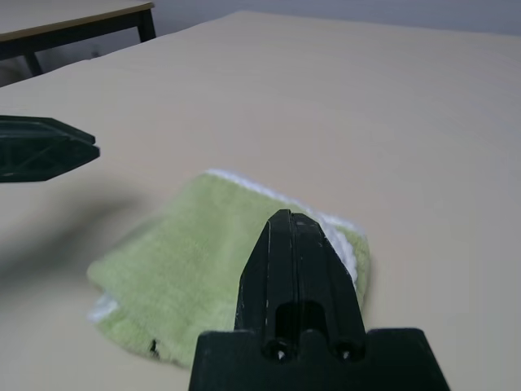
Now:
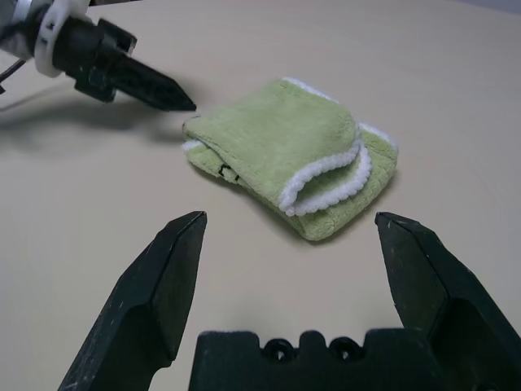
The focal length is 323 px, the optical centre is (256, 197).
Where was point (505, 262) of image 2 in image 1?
out of view
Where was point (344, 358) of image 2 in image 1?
on the gripper
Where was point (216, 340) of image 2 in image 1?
on the gripper
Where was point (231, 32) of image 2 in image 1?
[145, 100]
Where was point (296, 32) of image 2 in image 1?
[218, 85]
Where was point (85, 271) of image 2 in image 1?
out of view
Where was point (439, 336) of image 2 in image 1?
on the gripper
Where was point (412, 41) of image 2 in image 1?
[337, 73]
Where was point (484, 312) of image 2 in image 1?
on the gripper
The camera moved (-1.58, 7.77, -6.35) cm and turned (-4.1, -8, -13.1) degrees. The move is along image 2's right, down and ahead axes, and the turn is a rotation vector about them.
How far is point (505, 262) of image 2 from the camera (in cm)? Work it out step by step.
Match in image 1: out of view, so can't triangulate
Depth by eye ≈ 22.7 cm
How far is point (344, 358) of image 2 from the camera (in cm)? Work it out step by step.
Match in image 1: it moves with the camera, so can't triangulate
Depth by eye ≈ 6.2 cm
